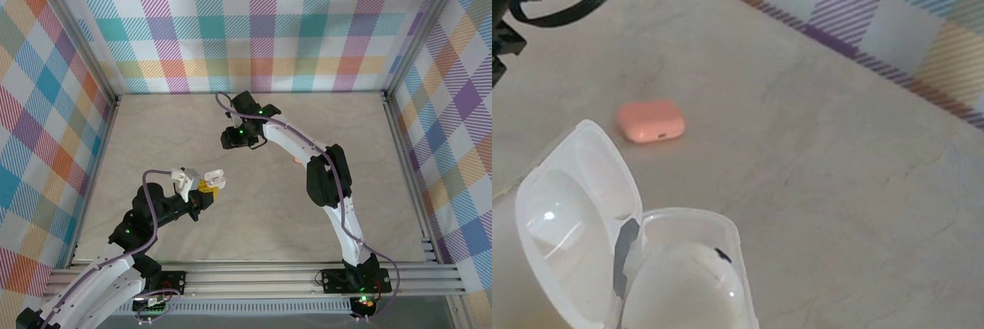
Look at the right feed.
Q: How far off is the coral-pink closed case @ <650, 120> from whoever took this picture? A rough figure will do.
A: Around 19 in.
